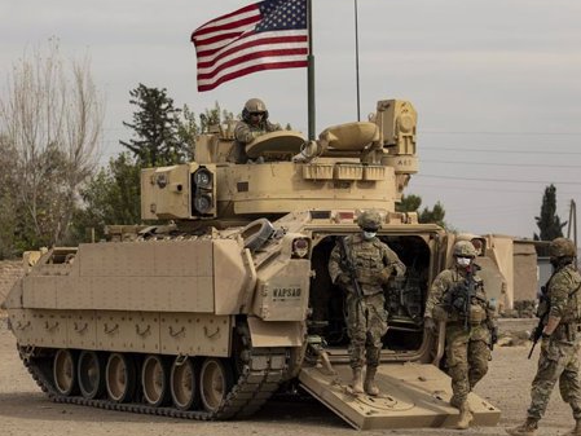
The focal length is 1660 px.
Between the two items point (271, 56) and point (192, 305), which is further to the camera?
point (271, 56)

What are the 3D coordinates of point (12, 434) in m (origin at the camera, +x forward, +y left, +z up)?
(16.26, 2.72, -2.11)

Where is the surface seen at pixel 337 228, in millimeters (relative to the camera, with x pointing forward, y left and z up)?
(17431, -488, -108)

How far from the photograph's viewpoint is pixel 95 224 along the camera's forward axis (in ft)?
172

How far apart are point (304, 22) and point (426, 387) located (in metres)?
7.74

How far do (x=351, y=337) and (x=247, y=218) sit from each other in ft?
10.6

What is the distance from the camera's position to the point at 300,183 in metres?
19.1

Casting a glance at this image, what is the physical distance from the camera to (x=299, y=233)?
17208 mm

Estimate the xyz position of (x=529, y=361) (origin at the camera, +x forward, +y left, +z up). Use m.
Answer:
(28.04, -4.02, -2.41)

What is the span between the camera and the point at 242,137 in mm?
19814

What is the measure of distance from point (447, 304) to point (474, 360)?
667 mm

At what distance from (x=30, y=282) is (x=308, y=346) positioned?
5.01 metres

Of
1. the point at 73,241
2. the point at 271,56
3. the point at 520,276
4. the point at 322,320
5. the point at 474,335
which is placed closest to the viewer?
the point at 474,335

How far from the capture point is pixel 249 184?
1920cm

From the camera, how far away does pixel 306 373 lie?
17191 mm

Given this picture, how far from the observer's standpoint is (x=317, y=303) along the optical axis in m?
19.4

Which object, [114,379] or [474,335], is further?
[114,379]

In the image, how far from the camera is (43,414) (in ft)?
61.5

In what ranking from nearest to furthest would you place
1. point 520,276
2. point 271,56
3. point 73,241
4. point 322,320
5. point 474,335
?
point 474,335 → point 322,320 → point 271,56 → point 520,276 → point 73,241

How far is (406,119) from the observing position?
20.5 metres

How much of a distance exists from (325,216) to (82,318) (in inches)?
154

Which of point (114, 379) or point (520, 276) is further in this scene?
point (520, 276)

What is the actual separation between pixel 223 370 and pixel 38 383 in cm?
482
